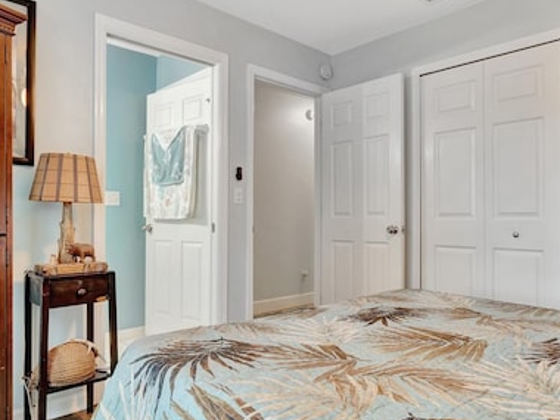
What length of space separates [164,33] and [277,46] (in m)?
1.01

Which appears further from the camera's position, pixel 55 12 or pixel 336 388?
pixel 55 12

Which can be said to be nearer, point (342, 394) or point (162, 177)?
point (342, 394)

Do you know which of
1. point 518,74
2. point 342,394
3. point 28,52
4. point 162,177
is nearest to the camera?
point 342,394

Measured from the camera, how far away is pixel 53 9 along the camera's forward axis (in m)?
2.41

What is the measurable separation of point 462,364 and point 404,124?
252 cm

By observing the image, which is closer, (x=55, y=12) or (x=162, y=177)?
(x=55, y=12)

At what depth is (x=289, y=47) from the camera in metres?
3.67

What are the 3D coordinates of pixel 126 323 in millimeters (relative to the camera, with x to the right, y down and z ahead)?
(-1290, 953, 3840)

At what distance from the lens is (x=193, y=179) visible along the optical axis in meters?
3.33

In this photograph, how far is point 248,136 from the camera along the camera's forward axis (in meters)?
3.36

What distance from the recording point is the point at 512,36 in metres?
2.91

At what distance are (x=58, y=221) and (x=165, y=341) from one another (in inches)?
53.0

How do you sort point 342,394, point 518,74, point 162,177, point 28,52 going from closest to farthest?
1. point 342,394
2. point 28,52
3. point 518,74
4. point 162,177

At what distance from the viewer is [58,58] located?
2419 millimetres

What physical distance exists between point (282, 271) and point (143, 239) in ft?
5.50

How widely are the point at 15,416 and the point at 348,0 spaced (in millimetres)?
3086

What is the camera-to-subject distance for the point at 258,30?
3.44 m

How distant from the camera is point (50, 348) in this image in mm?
2357

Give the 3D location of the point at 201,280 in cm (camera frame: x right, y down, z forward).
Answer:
(-56, 51, 326)

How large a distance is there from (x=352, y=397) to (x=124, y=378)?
0.68m

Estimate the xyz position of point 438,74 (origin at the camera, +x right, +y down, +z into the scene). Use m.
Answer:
(1.13, -0.97, 3.26)

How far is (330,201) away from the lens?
388 cm
